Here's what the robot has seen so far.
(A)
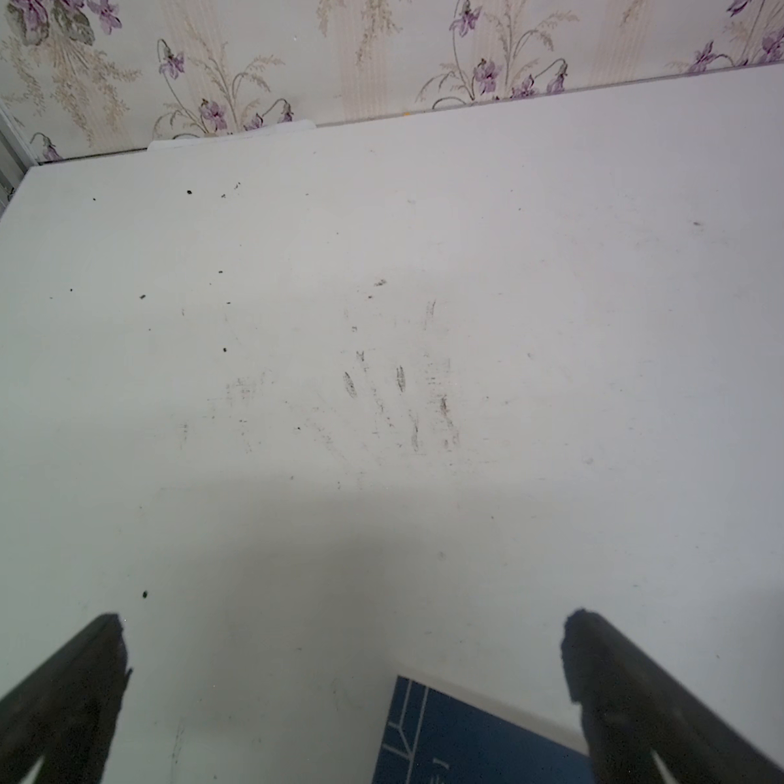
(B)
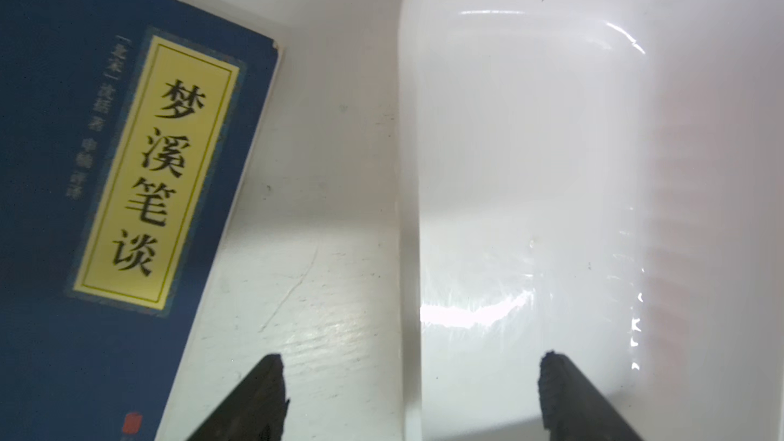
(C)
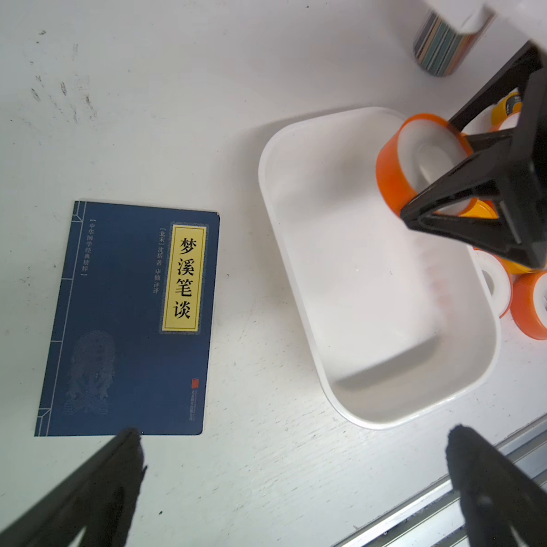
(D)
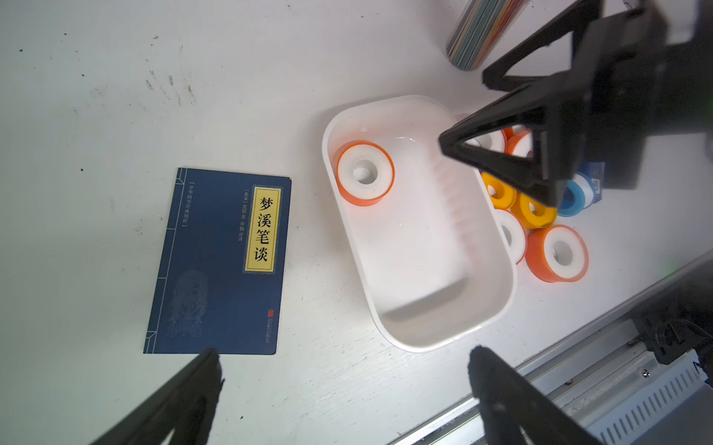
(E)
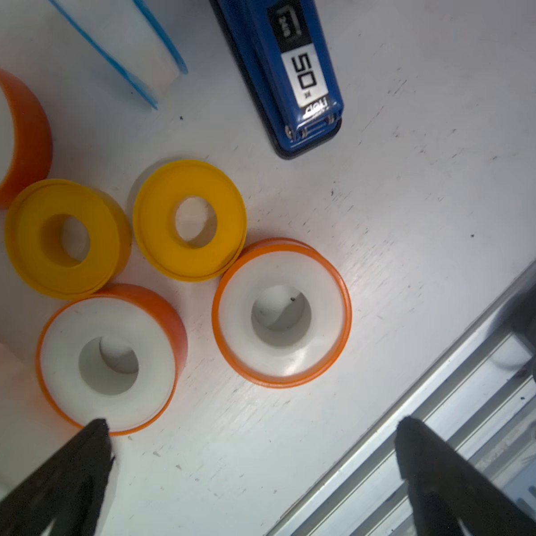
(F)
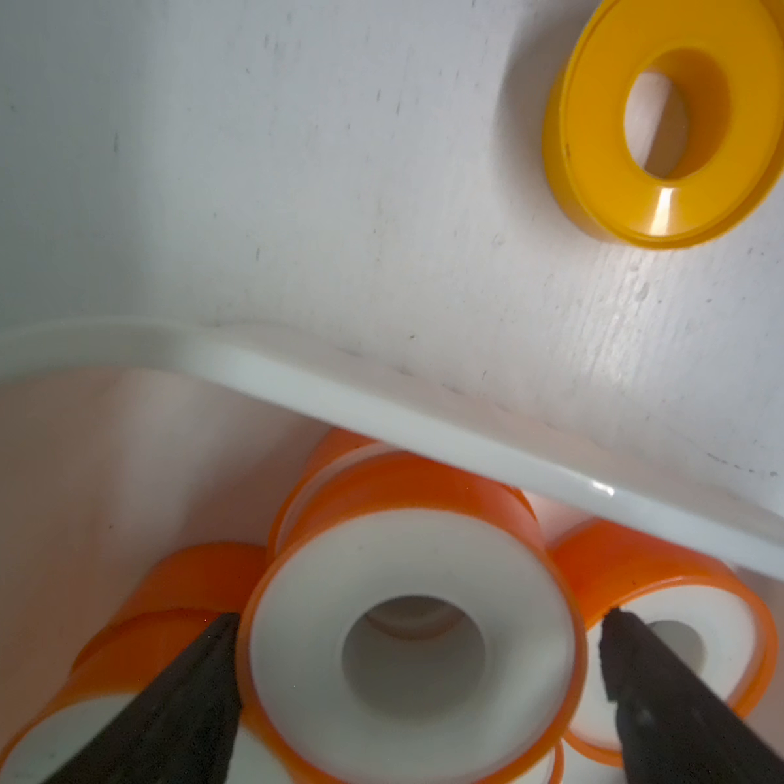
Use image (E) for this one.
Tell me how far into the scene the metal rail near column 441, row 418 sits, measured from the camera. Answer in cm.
18.7 cm.
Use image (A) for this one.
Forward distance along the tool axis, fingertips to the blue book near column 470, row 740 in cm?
The blue book near column 470, row 740 is 1.1 cm ahead.
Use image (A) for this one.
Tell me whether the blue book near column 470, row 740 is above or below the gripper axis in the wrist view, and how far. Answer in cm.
Shift 6.1 cm down to line up.
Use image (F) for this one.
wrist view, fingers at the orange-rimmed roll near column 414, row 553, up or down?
That's a move up.
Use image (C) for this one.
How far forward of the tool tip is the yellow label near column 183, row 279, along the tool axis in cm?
That'd be 18.1 cm.
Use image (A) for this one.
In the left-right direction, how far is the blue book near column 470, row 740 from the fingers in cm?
I'd say 3.4 cm to the right.
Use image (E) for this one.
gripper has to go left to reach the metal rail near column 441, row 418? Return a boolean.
false
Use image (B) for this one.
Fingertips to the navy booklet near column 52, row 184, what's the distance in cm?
14.3 cm.
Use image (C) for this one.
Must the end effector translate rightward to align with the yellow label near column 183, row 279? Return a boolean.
false
